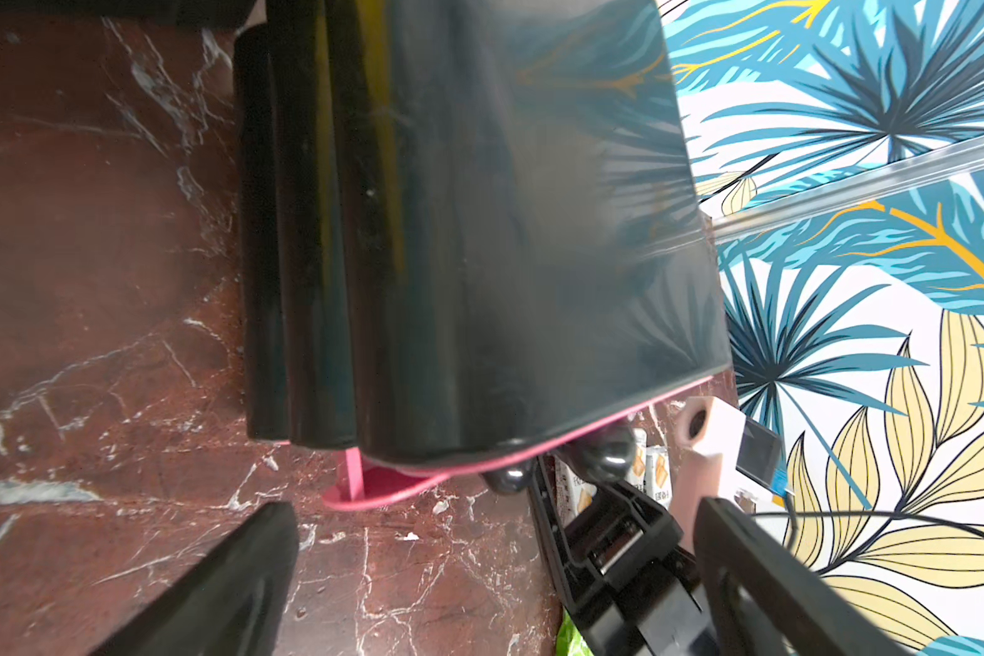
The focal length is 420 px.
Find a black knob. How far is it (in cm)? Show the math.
Location: (598, 454)
Opposite edges: (573, 469), (635, 444)
Apparent span = √((635 − 573)² + (469 − 444)²) = 67 px
Actual span ≈ 2.7 cm
Depth = focal length × actual span ÷ apparent span = 420 × 2.7 ÷ 67 = 16.9 cm
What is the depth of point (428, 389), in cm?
10.5
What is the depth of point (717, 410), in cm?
24.2
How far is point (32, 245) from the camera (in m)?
0.180
